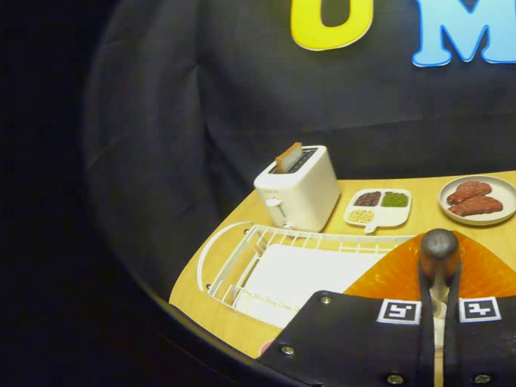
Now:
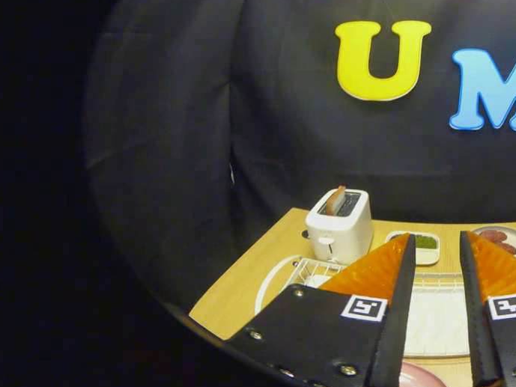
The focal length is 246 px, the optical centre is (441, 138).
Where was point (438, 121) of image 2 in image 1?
[400, 61]
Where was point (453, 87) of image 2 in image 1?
[413, 24]
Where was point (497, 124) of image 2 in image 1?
[467, 57]
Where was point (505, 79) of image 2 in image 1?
[470, 9]
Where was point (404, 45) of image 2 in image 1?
out of view
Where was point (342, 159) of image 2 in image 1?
[304, 117]
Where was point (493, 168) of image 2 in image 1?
[470, 109]
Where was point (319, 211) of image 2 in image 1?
[270, 171]
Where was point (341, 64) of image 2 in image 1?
[294, 21]
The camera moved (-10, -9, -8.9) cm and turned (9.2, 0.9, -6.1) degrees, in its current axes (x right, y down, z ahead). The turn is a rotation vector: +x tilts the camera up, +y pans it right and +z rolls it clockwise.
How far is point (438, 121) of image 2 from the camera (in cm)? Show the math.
In image 1: (400, 61)
Lens distortion: too large to triangulate
Depth ≈ 79.5 cm
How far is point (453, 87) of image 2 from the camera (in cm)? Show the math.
In image 1: (413, 24)
Lens distortion: too large to triangulate
Depth ≈ 78.5 cm
